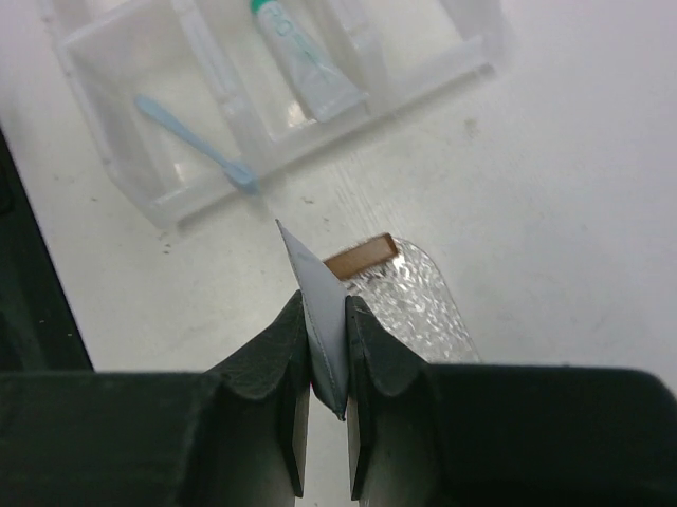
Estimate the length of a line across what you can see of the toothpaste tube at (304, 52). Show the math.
Actual size ≈ 4.0 cm
Edges: (284, 72), (315, 42)
Size in pixels = √((315 − 284)² + (72 − 42)²) = 43 px
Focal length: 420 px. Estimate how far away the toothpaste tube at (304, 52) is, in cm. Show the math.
Distance = focal length × actual size / size in pixels = 420 × 4.0 / 43 = 39.1 cm
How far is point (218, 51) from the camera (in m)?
0.35
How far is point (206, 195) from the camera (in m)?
0.39
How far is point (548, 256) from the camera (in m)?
0.38
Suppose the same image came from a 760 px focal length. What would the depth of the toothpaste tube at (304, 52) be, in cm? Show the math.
Distance = focal length × actual size / size in pixels = 760 × 4.0 / 43 = 70.7 cm
